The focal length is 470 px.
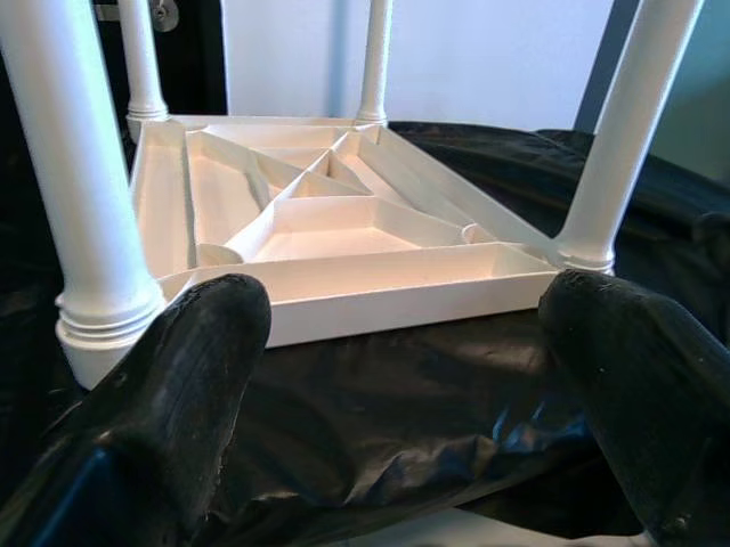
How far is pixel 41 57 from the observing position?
178mm

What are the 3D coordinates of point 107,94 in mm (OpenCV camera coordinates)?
(-116, -78, 202)

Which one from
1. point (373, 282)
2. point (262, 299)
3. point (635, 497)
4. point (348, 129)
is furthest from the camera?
point (348, 129)

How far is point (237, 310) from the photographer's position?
0.085 meters

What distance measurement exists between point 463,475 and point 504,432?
36 mm

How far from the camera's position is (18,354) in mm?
272

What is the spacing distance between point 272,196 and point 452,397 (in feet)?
1.042

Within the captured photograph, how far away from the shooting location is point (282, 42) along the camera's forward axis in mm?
794

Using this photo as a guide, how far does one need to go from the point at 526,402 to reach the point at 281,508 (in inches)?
6.23

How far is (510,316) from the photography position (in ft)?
1.209

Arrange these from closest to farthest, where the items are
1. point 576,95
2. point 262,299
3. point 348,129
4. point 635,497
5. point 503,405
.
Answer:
1. point 635,497
2. point 262,299
3. point 503,405
4. point 348,129
5. point 576,95

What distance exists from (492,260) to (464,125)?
554 mm

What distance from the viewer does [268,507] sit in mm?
217

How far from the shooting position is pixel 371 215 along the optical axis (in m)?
0.473

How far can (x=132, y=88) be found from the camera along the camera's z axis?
2.006 ft

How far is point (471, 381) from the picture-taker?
0.983 feet

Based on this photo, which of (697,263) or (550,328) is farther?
(697,263)

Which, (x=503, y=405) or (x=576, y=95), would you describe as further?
(x=576, y=95)

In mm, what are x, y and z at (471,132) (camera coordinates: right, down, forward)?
(187, -259, 866)

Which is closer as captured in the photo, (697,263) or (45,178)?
(45,178)

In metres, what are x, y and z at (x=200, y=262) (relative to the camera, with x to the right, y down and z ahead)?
(-0.126, -0.006, 0.341)

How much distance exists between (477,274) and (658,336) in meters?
0.342

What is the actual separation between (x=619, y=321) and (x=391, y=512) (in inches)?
8.13
